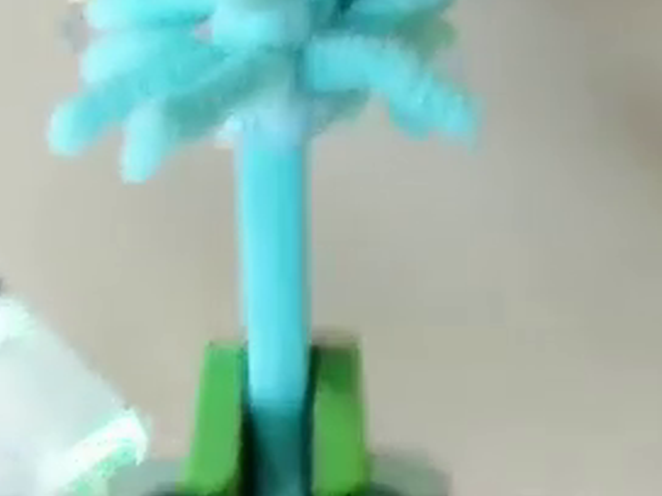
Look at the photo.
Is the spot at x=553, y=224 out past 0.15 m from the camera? yes
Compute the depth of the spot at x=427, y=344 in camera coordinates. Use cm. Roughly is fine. It's 42 cm away.
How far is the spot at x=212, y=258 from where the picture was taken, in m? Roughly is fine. Depth: 0.47 m.
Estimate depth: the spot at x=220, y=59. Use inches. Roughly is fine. 4 in from the camera.
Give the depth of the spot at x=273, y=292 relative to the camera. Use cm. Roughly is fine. That's 12 cm.
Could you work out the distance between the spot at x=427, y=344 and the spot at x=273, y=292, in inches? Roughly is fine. Best guess: 12 in.
